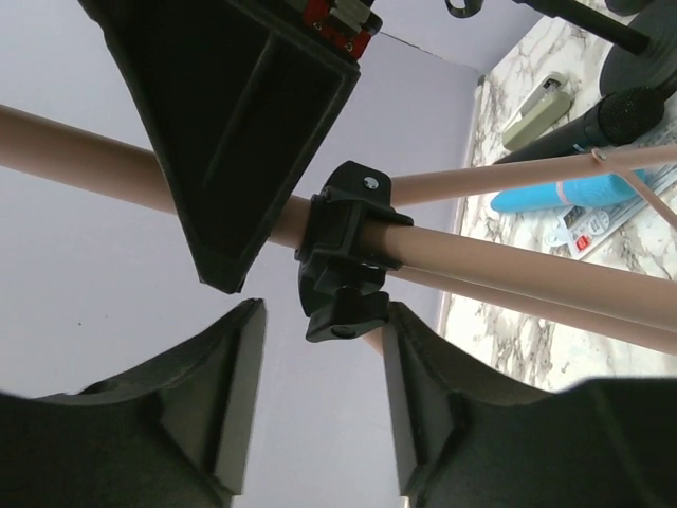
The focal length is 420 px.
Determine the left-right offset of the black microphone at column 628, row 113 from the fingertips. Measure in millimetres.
258 millimetres to the right
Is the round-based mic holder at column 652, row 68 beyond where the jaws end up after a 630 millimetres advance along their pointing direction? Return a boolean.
false
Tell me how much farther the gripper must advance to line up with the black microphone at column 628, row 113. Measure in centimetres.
about 24.6 centimetres
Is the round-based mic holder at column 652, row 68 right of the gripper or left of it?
right
